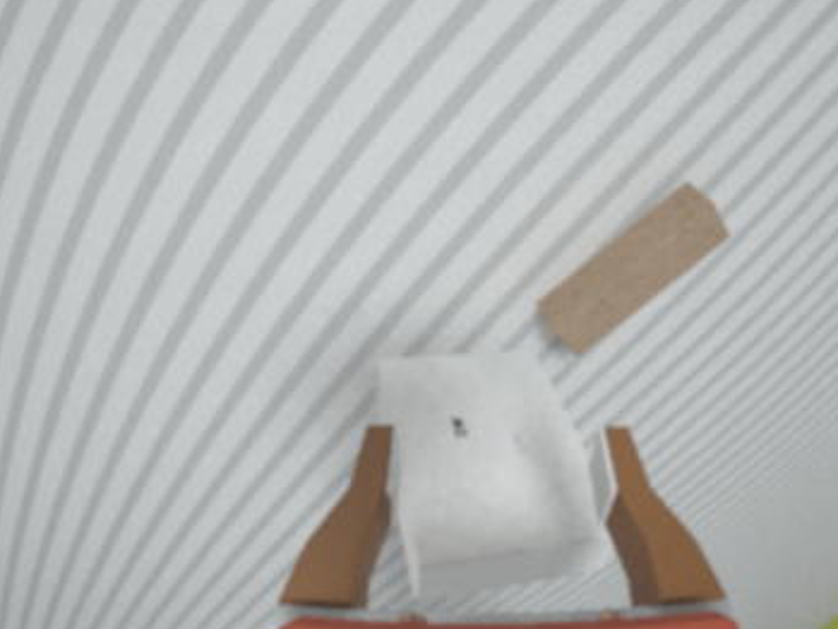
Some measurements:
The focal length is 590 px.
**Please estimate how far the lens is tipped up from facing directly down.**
37°.

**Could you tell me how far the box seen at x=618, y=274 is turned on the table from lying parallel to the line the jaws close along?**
41°.

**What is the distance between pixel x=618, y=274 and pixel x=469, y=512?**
11.0 centimetres.

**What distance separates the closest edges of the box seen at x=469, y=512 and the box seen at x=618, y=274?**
1.6 centimetres.

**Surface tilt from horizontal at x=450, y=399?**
90°.

